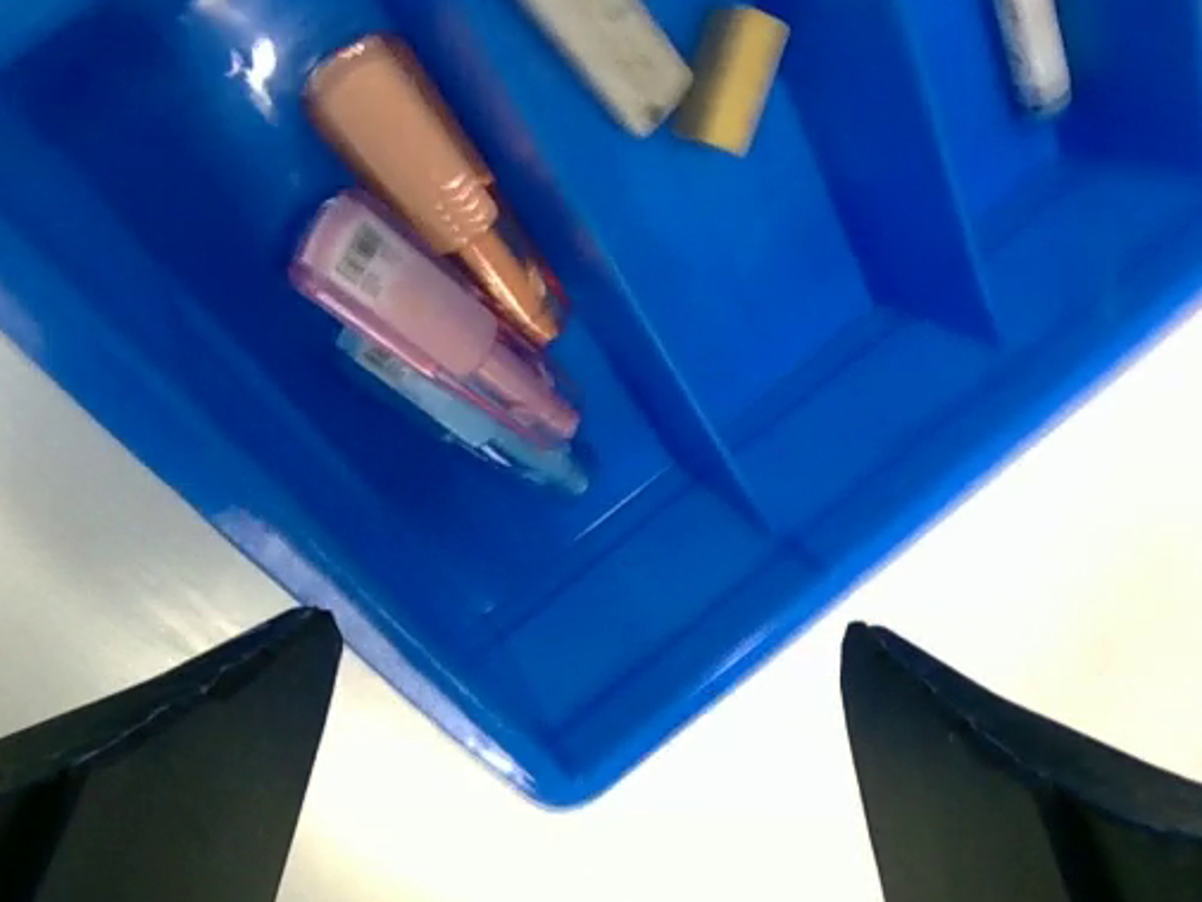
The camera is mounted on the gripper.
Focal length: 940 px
For the light-blue capsule at pixel (477, 417) and the tray, whose distance to the camera is larger?
A. the light-blue capsule
B. the tray
B
Camera-to-grey block at pixel (593, 36) range?
A. 6 inches
B. 9 inches
C. 14 inches
B
Give me the direct distance from the tan block at pixel (729, 77) to the pink capsule at pixel (424, 303).
A. 4 inches
B. 6 inches
A
would the tan block at pixel (729, 77) be more than 2 inches across
A. No
B. Yes
A
